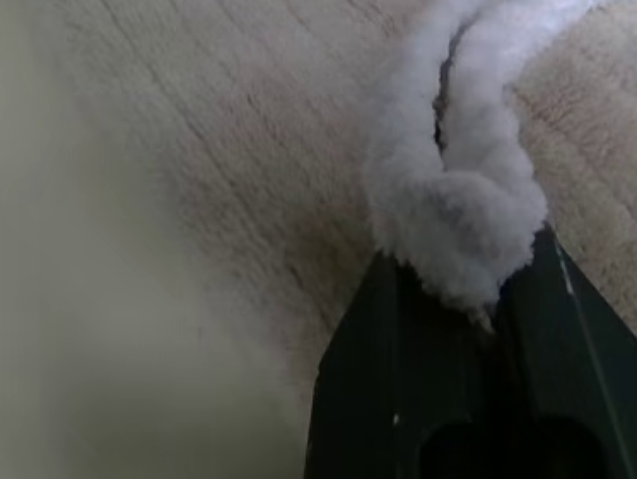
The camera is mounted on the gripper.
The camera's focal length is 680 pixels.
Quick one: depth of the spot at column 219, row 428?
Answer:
It's about 9.7cm away.
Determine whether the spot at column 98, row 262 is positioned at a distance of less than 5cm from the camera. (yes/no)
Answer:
no
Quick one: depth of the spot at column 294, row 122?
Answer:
Estimated at 11.0cm.
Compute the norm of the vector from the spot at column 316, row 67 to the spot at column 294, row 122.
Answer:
About 1.3cm, straight-line.
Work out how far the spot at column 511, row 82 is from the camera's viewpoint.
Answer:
Around 9.5cm.
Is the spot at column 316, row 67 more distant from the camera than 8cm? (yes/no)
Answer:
yes
